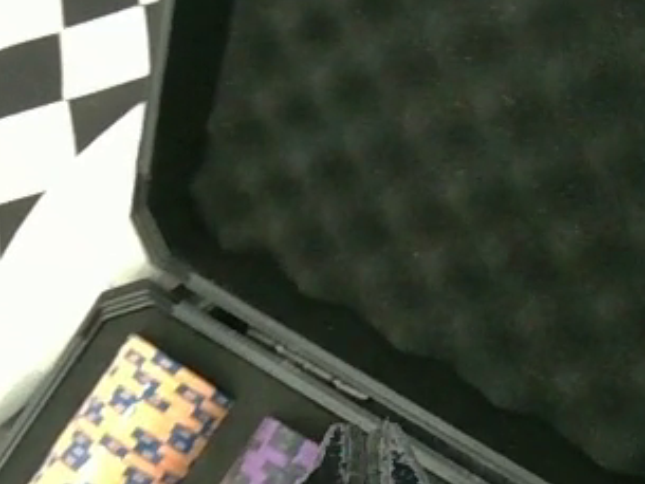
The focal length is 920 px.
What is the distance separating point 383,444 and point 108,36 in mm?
306

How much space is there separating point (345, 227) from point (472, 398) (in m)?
0.061

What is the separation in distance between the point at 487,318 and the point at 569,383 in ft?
0.093

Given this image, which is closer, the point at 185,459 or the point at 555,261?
the point at 555,261

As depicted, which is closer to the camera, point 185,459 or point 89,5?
point 185,459

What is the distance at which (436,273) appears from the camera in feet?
0.832

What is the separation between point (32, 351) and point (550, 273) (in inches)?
6.80

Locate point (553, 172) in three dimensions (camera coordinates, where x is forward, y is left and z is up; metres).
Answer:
(0.229, -0.058, 0.017)

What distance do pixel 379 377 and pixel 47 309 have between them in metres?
0.119

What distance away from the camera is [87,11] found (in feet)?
1.330

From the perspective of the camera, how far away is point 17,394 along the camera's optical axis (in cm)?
31.8

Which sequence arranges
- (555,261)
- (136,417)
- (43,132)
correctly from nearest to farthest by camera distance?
(555,261)
(136,417)
(43,132)

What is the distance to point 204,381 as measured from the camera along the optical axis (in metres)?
0.261

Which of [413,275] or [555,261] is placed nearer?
[555,261]

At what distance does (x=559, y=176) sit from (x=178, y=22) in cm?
11.0

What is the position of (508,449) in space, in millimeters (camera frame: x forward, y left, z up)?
(240, -50, -56)

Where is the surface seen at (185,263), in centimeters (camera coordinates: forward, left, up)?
(28.1, 4.1, -0.7)

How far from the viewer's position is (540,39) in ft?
0.725

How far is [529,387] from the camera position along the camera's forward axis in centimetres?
24.5

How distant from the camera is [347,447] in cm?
12.7

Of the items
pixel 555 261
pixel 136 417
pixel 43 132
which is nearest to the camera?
pixel 555 261

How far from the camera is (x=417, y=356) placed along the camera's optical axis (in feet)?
0.856

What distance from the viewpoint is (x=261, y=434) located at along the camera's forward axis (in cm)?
24.9
